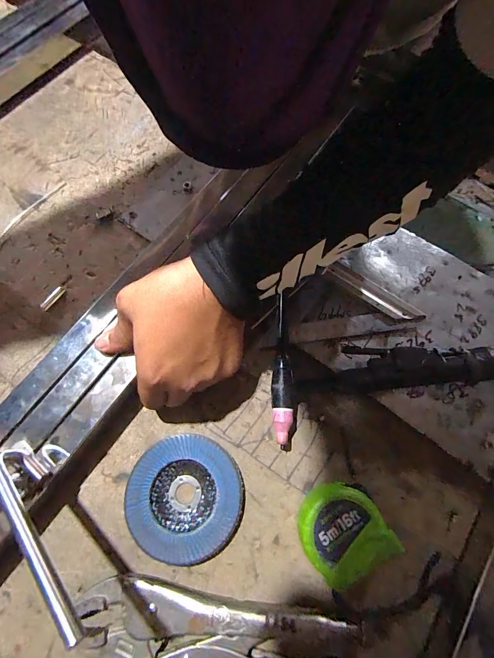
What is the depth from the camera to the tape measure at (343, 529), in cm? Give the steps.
Edges: (312, 489), (369, 573)
True span across the line of sight ≈ 8.2 cm
Span in the image = √((369 - 312)² + (573 - 489)²) = 102 px
Focal length ≈ 310 px
Depth = focal length · true span / span in the image = 310 · 8.2 / 102 = 24.9 cm
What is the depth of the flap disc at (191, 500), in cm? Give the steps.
Edges: (184, 434), (184, 567)
True span across the line of sight ≈ 11.3 cm
Span in the image = 567 - 434 = 133 px
Depth = focal length · true span / span in the image = 310 · 11.3 / 133 = 26.3 cm
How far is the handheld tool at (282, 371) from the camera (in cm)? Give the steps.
Edges: (278, 293), (285, 451)
True span across the line of sight ≈ 15.2 cm
Span in the image = √((285 - 278)² + (451 - 293)²) = 158 px
Depth = focal length · true span / span in the image = 310 · 15.2 / 158 = 29.8 cm
